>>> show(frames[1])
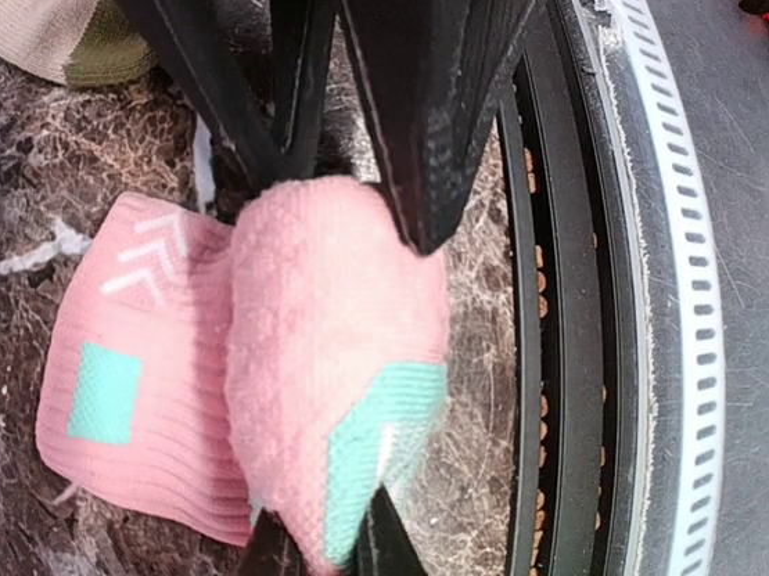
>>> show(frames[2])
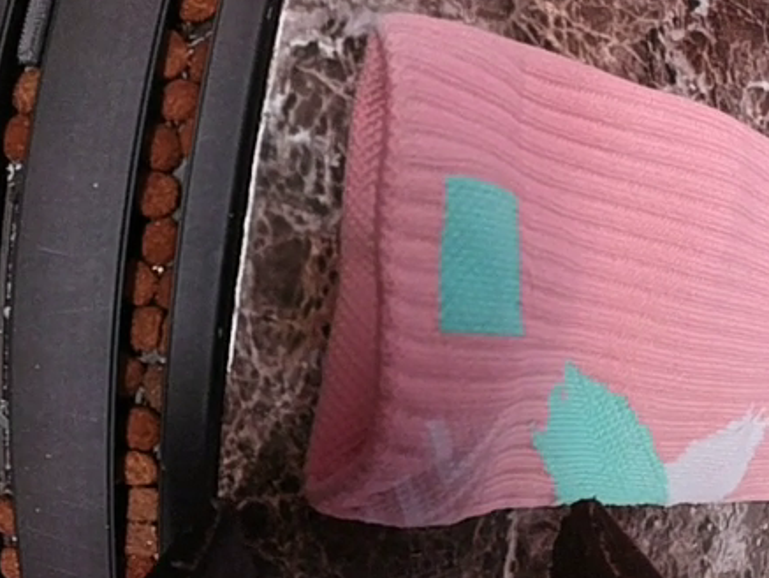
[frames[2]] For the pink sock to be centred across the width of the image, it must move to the left.
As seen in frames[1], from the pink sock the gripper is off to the right.
